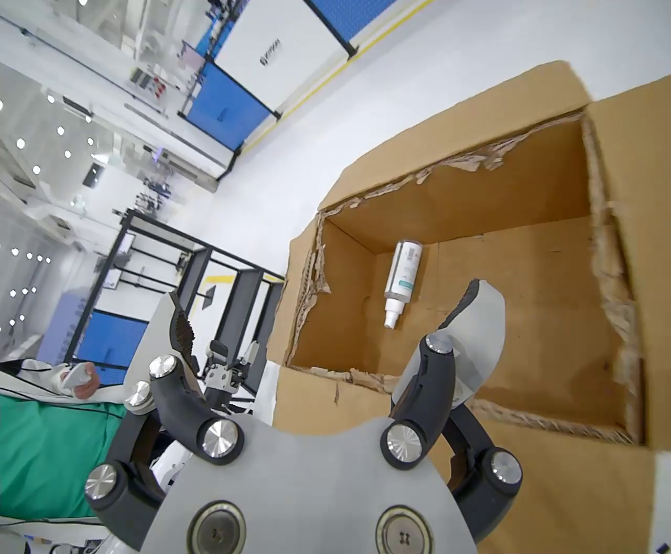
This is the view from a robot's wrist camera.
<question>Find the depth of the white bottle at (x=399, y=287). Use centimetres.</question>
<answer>37.5 centimeters</answer>
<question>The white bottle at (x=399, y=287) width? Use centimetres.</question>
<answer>4.0 centimeters</answer>
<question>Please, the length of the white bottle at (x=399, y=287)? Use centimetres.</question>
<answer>14.0 centimeters</answer>
